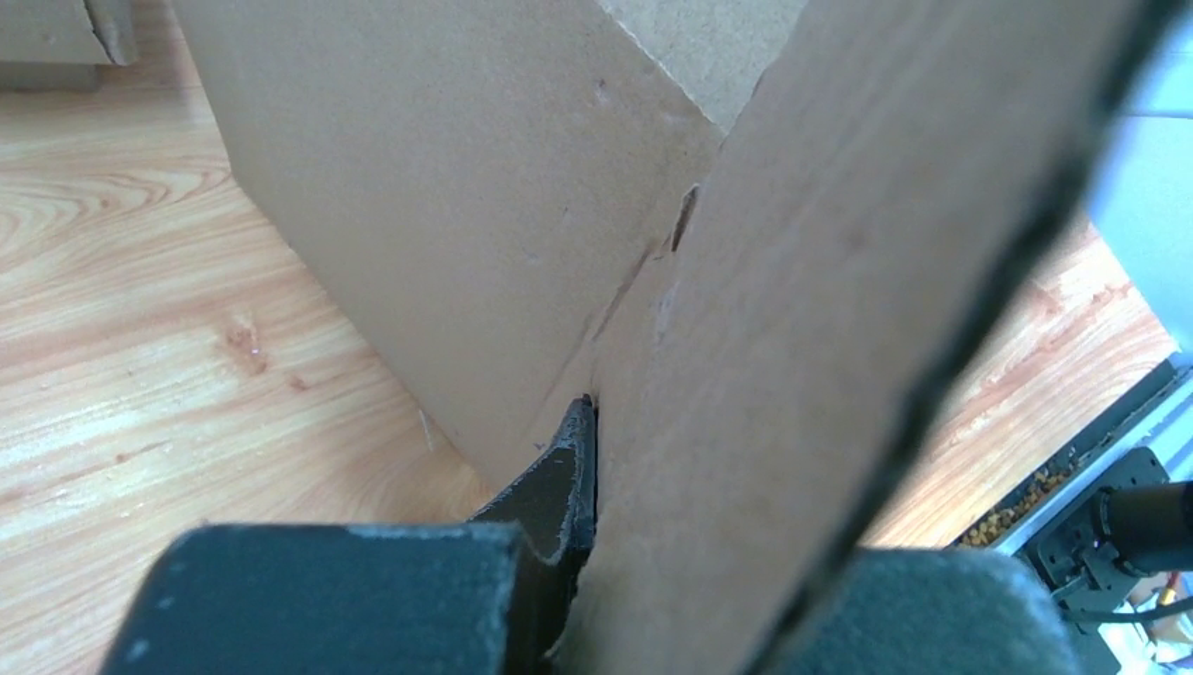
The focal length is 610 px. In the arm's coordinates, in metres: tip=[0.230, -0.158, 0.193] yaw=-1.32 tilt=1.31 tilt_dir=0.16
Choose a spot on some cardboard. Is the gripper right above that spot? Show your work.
Cardboard: at (64, 35)
Where the gripper would land: (476, 511)
Offset right in the picture ≈ -0.193 m
Offset up in the picture ≈ 0.164 m
Picture right, in the arm's axes = (cos(yaw), sin(yaw)) = (cos(-1.32), sin(-1.32)) = (0.248, -0.969)
Picture up, in the arm's axes = (-sin(yaw), cos(yaw)) = (0.969, 0.248)
Move = offset right · picture right + offset up · picture up = -0.193 · (0.248, -0.969) + 0.164 · (0.969, 0.248) = (0.111, 0.228) m
Goal = tip + move = (0.230, -0.158) + (0.111, 0.228) = (0.341, 0.070) m
Length of the move = √(0.111² + 0.228²) = 0.254 m
Lined up (within 0.02 m)? 0.254 ≥ 0.02, so no
